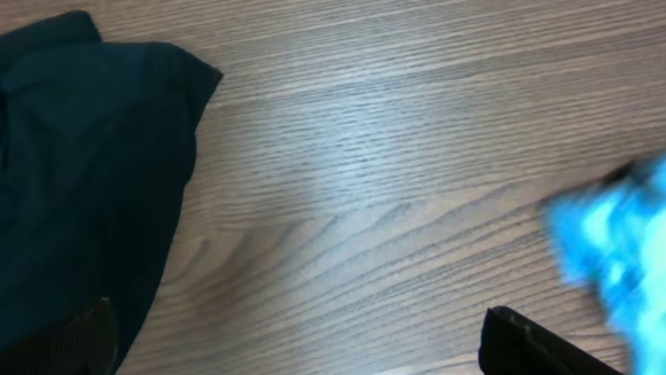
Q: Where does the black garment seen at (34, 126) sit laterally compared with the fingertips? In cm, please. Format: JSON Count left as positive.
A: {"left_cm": 17}
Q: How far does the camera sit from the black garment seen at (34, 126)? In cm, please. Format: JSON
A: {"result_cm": 28}
